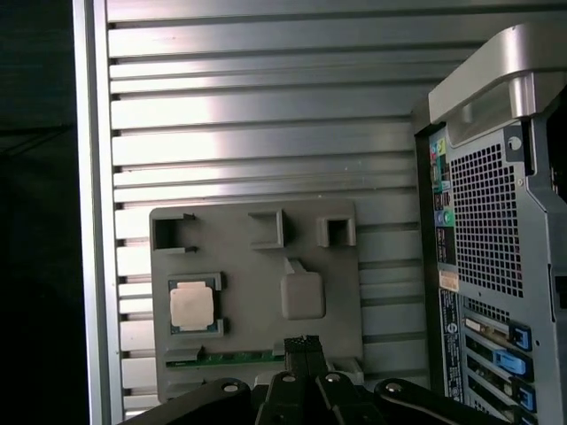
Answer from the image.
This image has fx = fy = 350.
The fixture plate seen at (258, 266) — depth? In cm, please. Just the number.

37.3

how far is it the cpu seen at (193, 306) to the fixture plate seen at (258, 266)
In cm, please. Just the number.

7.7

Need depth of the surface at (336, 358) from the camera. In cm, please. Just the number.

37.1

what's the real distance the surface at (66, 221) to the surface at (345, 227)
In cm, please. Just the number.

119.1

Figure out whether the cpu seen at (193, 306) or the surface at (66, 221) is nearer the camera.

cpu seen at (193, 306)

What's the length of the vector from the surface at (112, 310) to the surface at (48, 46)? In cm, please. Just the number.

130.6

